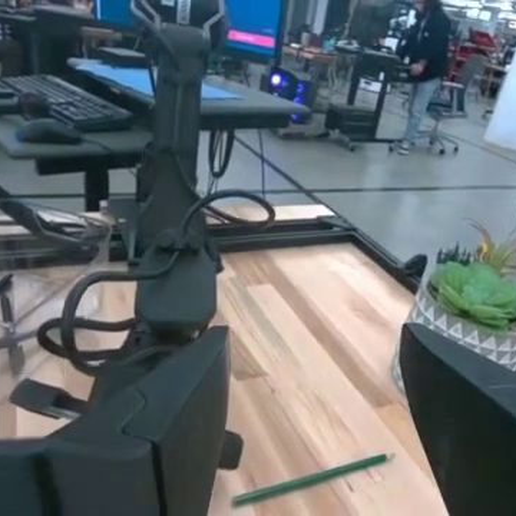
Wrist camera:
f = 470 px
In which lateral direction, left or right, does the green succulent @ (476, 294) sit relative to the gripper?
right
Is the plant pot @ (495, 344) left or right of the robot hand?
right
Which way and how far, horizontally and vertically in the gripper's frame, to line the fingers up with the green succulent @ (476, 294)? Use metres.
right by 0.202 m, down by 0.150 m
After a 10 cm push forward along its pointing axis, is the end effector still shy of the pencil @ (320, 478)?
yes
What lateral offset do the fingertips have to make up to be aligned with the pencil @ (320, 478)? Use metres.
right by 0.033 m
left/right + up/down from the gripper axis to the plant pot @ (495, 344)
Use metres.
right by 0.217 m, down by 0.194 m
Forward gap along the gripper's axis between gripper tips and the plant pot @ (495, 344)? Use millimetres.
roughly 320 mm
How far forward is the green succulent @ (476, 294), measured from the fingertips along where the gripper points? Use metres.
roughly 0.347 m
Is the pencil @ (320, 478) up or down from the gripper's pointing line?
down
